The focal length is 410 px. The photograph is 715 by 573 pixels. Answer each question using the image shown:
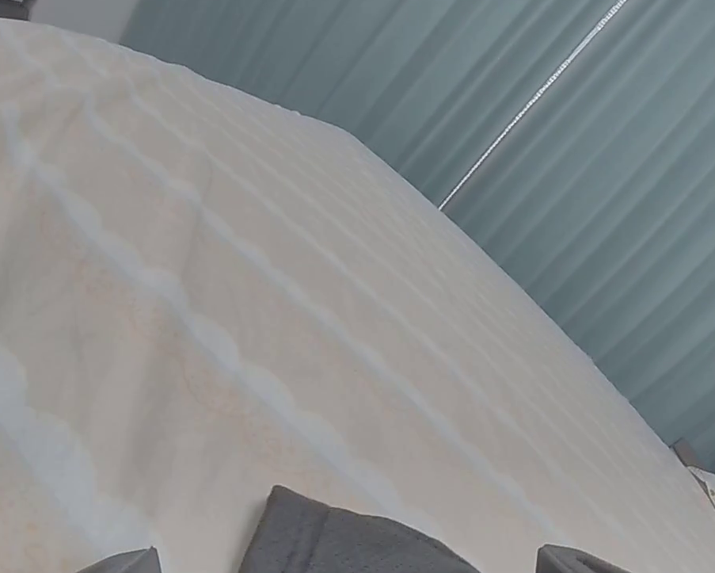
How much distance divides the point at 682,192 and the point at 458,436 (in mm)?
1426

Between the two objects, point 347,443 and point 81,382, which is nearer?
point 81,382

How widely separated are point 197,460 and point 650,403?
167.9 cm

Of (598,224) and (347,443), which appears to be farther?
(598,224)

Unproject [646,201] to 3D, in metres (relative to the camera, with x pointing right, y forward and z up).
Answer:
(0.936, 1.185, 0.304)

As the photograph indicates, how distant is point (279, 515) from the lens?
0.309 ft

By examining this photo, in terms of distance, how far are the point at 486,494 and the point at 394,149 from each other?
134.8 centimetres

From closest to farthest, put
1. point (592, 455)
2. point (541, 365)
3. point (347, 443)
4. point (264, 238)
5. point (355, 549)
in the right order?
1. point (355, 549)
2. point (347, 443)
3. point (264, 238)
4. point (592, 455)
5. point (541, 365)

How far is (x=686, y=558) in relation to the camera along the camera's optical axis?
35.0 cm

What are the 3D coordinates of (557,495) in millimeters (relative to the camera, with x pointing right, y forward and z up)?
(137, 236, -136)

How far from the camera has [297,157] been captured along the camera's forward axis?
478 millimetres

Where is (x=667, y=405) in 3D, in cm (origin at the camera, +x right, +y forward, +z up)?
(116.5, 127.1, -40.0)

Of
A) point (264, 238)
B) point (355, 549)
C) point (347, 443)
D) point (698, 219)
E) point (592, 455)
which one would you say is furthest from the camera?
point (698, 219)

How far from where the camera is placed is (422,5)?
49.71 inches

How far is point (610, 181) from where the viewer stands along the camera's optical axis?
1210 mm

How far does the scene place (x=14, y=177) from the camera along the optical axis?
13.6 centimetres

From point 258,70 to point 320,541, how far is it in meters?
1.689

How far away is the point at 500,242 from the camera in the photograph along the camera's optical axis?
136.0 centimetres

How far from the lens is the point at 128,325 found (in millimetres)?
123

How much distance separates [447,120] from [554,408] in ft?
3.810

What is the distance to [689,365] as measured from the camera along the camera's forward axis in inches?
48.06

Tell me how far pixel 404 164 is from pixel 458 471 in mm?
1323
